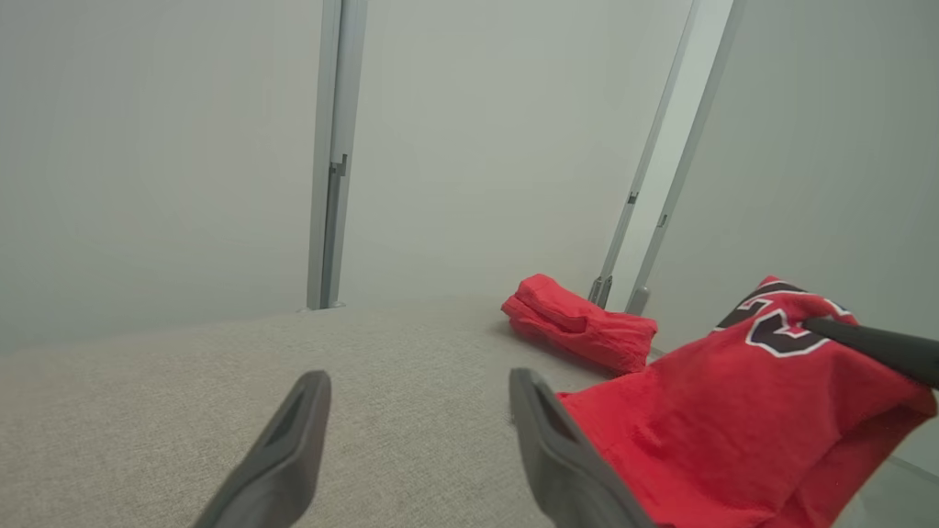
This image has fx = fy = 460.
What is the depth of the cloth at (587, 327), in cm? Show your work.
Physical size ≈ 14.4 cm
Edges: (511, 296), (648, 353)
Apparent size = √((648 - 511)² + (353 - 296)²) = 148 px
Distance = focal length × physical size / apparent size = 460 × 14.4 / 148 = 44.8 cm
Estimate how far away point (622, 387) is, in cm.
31.1
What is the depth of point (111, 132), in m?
0.521
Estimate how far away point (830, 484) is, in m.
0.237
